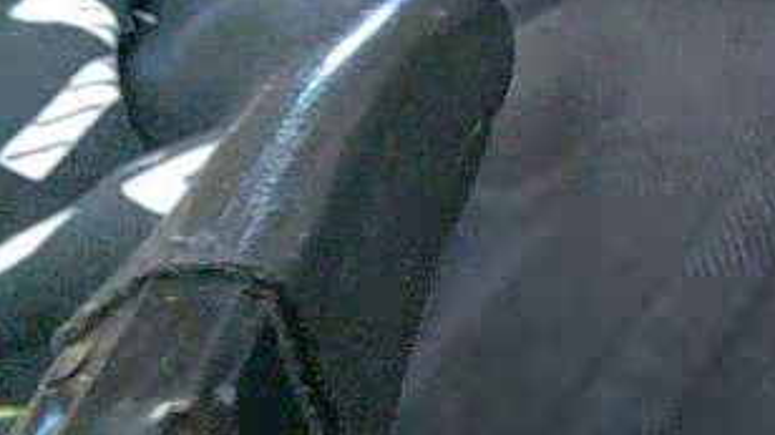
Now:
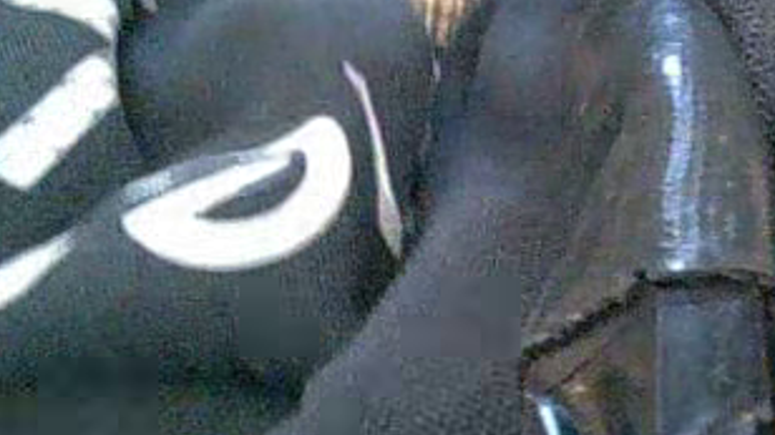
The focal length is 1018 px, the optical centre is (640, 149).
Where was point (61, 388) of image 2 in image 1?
hidden
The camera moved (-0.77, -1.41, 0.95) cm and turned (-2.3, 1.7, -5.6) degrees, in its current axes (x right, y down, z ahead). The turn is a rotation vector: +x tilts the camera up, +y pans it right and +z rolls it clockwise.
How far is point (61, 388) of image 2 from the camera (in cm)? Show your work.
In image 1: hidden, so can't triangulate
Depth ≈ 12.7 cm
